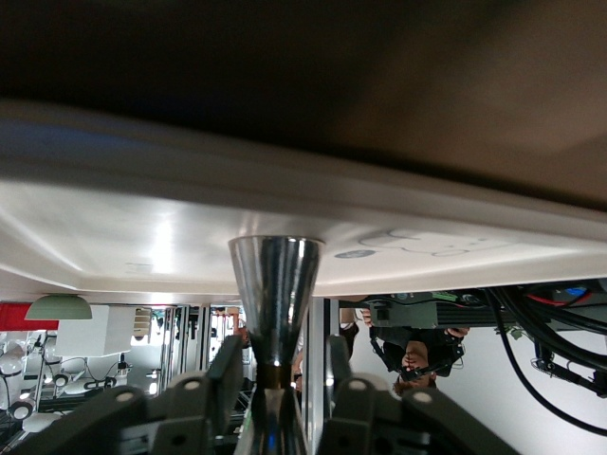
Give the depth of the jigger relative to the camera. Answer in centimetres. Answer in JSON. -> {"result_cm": 14.2}
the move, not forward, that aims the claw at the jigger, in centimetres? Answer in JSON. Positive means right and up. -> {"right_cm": -0.2, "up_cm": 5.0}
